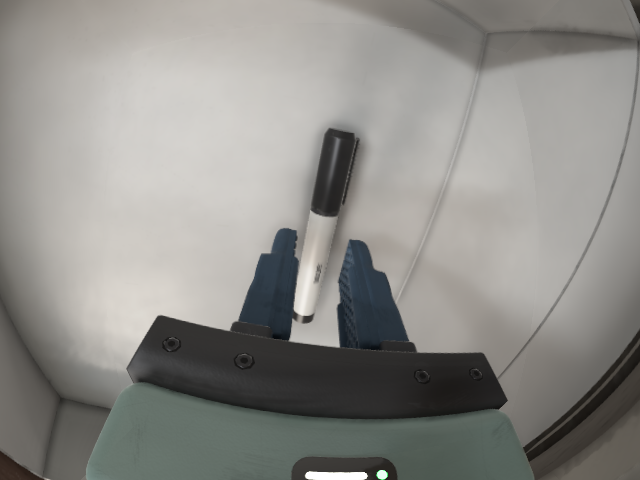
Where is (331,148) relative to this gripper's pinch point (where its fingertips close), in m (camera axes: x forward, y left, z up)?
(-0.012, -0.007, 0.057)

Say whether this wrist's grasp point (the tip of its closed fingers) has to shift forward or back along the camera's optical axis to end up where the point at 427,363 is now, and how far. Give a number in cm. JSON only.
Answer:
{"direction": "back", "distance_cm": 8.9}

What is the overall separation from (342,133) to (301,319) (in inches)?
5.12

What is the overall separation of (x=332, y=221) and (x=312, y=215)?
0.012 metres

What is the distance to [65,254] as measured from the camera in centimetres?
13.6

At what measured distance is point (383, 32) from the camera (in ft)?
0.418

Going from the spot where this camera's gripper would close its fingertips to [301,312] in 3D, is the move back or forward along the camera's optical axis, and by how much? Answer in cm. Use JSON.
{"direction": "forward", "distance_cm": 3.9}

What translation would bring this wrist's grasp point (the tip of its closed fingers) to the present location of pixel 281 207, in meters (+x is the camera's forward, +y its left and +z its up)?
(0.014, 0.023, 0.029)

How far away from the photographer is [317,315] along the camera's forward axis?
0.221 m

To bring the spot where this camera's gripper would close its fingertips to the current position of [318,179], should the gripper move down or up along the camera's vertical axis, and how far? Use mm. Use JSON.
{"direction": "up", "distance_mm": 43}

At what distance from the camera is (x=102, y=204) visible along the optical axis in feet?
0.434

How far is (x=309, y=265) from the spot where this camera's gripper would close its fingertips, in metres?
0.023

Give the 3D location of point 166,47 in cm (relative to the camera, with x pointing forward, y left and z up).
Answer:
(10.4, 8.0, 10.0)

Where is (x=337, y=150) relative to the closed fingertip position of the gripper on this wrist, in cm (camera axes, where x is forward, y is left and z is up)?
(-1.3, -1.0, 5.6)

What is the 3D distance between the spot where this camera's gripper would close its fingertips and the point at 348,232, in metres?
0.043

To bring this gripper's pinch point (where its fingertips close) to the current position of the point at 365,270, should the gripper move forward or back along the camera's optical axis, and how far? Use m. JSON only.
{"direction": "back", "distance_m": 0.033}

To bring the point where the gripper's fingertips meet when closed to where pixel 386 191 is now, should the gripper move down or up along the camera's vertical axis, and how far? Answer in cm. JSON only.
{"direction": "up", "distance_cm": 4.2}

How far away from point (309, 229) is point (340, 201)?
0.084 ft

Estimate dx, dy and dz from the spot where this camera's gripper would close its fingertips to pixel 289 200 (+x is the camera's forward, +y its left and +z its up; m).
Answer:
(0.013, 0.018, 0.033)

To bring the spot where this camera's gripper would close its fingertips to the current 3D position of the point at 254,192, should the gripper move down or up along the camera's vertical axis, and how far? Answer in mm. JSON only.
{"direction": "up", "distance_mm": 37}
